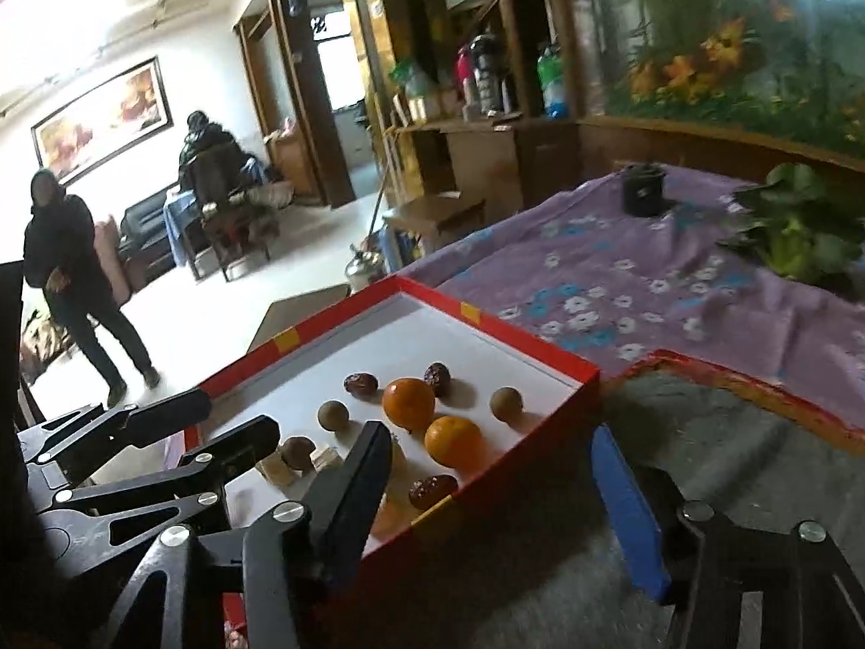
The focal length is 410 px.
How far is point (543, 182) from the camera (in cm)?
155.9
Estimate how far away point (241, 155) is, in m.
2.510
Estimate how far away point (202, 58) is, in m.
3.118
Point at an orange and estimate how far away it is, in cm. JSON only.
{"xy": [454, 437], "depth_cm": 22.6}
